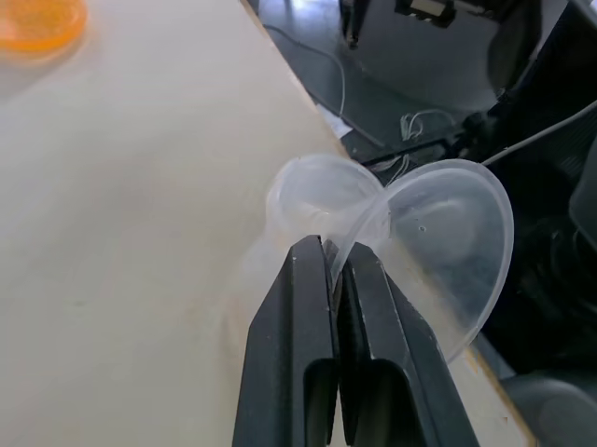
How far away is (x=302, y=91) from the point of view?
339 millimetres

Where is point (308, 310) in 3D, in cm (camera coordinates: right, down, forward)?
(0.2, 1.5, 6.5)

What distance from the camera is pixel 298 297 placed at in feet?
0.222

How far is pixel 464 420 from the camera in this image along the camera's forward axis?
0.181 ft

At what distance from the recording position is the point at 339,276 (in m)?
0.077

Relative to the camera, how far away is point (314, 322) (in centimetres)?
6.4

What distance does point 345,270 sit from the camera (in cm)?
7.6

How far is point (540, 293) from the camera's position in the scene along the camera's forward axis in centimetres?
47.8

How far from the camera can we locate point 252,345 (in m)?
0.063

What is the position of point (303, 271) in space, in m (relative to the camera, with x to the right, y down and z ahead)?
(0.001, 0.009, 0.073)

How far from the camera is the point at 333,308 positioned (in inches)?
2.60

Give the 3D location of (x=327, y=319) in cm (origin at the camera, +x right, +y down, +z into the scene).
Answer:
(0.5, 1.6, 6.4)
